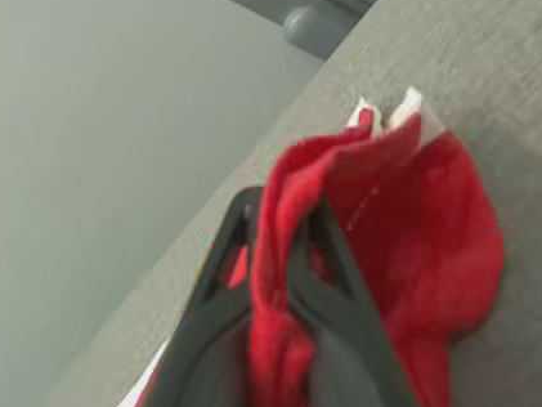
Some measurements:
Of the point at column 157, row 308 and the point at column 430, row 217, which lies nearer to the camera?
the point at column 430, row 217
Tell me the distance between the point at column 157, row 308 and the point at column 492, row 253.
194 millimetres
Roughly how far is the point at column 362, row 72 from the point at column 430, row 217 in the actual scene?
83 millimetres
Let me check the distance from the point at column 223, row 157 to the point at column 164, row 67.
118 millimetres
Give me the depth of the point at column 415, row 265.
139 millimetres
